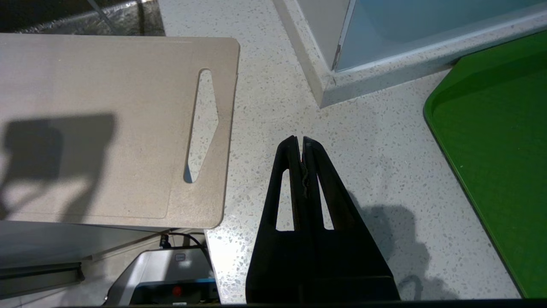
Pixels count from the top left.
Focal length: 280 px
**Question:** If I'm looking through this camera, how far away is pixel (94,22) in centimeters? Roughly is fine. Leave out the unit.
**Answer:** 72

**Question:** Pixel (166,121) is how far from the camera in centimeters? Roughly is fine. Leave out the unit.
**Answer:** 35

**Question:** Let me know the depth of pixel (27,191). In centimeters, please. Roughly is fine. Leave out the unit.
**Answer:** 32

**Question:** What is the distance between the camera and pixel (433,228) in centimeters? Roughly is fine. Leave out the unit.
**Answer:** 30

